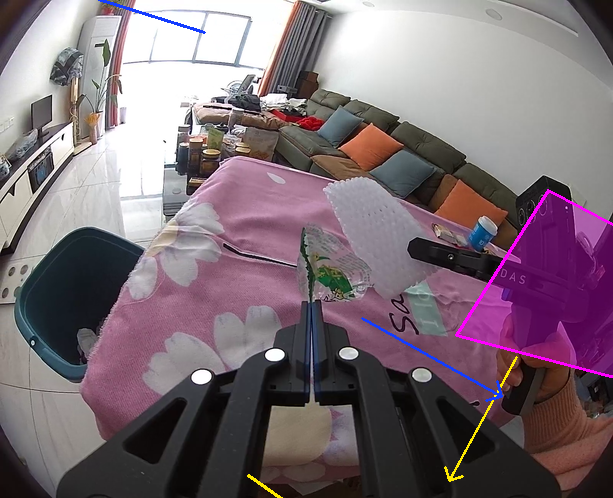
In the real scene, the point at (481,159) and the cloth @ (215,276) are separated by 240.5 cm, point to point.
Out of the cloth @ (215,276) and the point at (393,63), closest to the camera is the cloth @ (215,276).
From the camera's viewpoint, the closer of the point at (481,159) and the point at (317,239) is the point at (317,239).
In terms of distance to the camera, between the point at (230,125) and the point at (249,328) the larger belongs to the point at (230,125).
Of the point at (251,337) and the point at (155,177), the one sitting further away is the point at (155,177).
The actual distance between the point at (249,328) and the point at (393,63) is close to 347.5 cm.
